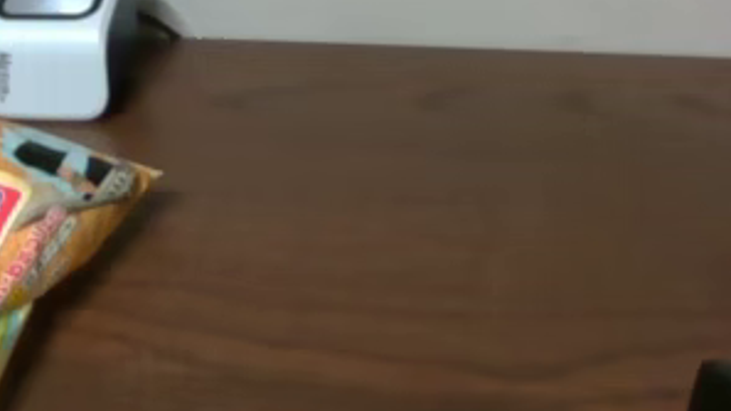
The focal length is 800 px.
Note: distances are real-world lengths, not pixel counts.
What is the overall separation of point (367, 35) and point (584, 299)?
30.0cm

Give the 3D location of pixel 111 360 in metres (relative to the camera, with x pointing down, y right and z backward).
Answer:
(0.065, -0.107, -0.329)

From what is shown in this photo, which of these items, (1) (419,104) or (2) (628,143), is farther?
(1) (419,104)

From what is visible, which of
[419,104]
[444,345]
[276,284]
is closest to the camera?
[444,345]

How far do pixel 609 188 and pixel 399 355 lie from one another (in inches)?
6.83

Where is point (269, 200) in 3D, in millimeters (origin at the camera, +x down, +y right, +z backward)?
(-3, -53, -429)

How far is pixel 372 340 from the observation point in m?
0.346

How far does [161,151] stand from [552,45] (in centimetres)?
30.0

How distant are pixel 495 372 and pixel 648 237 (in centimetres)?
12.7

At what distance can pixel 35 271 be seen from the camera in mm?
314

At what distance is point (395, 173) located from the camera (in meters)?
0.454

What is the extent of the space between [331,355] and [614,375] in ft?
0.368

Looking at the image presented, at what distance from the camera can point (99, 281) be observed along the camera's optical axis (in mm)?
370

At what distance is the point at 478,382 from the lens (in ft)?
1.079

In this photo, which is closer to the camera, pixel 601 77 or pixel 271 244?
pixel 271 244

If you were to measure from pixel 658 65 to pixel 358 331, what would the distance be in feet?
1.123

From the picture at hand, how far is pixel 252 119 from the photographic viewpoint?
50.3 centimetres

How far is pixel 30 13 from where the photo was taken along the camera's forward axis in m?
0.476

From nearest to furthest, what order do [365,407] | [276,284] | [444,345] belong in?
1. [365,407]
2. [444,345]
3. [276,284]

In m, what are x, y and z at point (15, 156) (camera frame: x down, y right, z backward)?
(-0.022, -0.162, -0.352)

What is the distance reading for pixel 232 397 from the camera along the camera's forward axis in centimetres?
31.6

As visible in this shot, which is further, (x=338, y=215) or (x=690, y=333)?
(x=338, y=215)

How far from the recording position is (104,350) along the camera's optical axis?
332 mm
